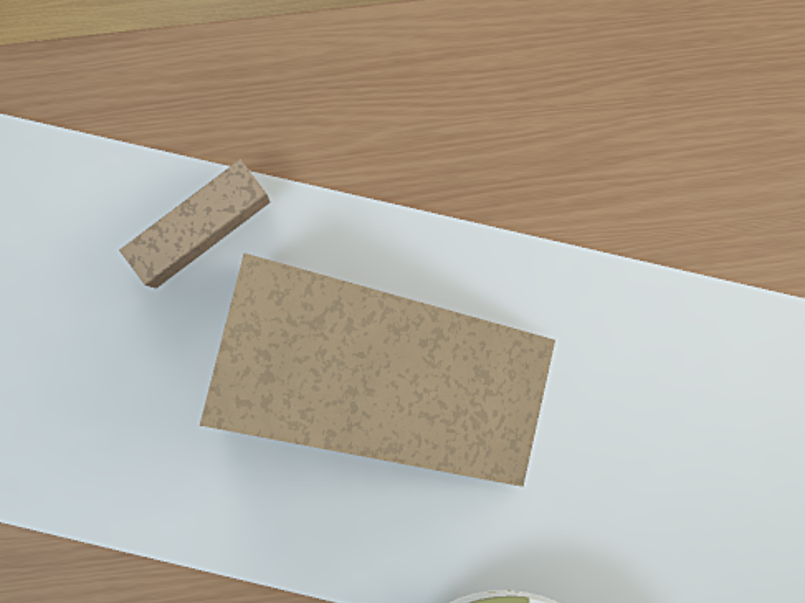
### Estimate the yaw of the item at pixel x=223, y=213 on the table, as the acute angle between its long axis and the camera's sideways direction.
38°.

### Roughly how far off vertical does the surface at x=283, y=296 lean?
62°.

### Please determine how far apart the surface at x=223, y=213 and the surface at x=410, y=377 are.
13 cm.

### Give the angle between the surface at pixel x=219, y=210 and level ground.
0°.

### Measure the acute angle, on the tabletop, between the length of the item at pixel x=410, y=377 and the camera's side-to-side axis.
14°.

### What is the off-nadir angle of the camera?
5°.

